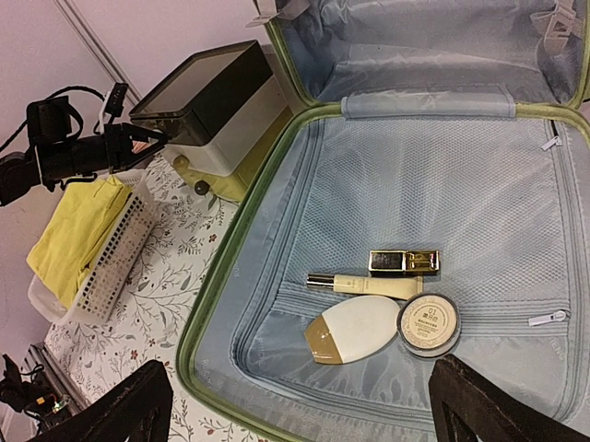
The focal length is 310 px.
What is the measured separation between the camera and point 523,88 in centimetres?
33.6

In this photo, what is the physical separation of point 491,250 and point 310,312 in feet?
0.670

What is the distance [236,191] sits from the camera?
549mm

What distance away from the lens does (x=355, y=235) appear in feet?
1.189

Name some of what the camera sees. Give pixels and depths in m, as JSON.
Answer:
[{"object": "cosmetics", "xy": [359, 326], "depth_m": 0.290}, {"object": "compact", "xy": [429, 322], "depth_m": 0.263}]

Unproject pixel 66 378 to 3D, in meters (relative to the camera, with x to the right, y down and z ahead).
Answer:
(-0.472, 0.325, 0.466)

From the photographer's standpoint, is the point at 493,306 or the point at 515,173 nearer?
the point at 493,306

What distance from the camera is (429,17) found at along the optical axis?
1.178 ft

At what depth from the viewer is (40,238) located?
606 mm

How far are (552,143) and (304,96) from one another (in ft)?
1.193

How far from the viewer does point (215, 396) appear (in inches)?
9.87

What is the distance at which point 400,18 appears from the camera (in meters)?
0.378

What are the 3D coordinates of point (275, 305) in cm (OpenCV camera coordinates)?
(-2.3, 9.1, 32.6)

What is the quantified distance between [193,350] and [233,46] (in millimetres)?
477

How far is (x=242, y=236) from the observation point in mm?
361

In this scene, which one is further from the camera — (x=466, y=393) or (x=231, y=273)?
(x=231, y=273)

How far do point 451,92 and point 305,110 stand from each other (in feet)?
0.694

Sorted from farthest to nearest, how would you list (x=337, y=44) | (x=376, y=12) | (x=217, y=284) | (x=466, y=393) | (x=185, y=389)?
(x=337, y=44) > (x=376, y=12) > (x=217, y=284) > (x=185, y=389) > (x=466, y=393)
